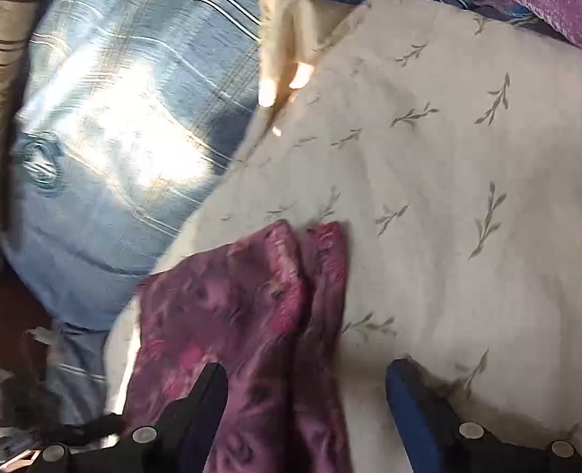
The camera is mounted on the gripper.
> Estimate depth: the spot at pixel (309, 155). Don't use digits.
Twenty-one centimetres.
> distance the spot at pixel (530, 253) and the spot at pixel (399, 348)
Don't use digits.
Five centimetres.
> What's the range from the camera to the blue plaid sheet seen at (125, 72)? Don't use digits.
Thirty-four centimetres.
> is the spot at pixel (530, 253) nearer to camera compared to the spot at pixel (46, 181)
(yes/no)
Yes.
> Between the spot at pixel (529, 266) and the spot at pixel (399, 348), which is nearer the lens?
The spot at pixel (529, 266).
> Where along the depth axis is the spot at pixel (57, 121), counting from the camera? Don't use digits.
Forty centimetres.
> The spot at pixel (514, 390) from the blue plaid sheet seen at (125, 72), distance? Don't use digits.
Forty-five centimetres.
